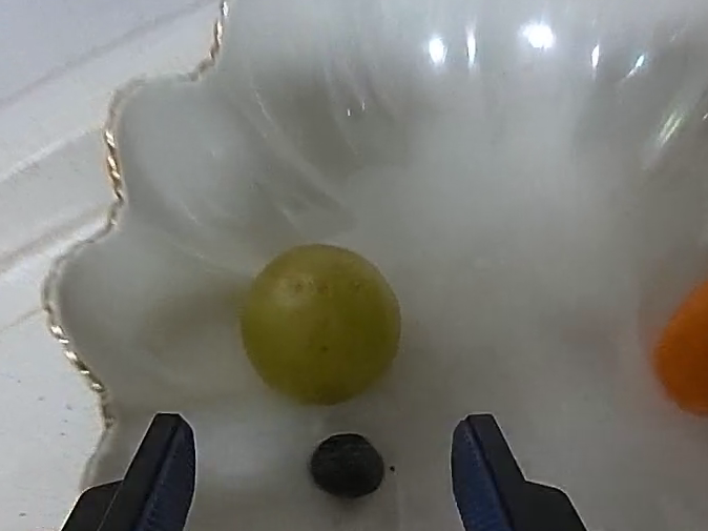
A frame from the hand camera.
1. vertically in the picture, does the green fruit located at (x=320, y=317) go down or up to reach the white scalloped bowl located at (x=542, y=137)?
up
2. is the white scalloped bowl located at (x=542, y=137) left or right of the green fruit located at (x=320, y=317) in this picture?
right
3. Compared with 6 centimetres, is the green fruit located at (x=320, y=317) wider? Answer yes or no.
No.
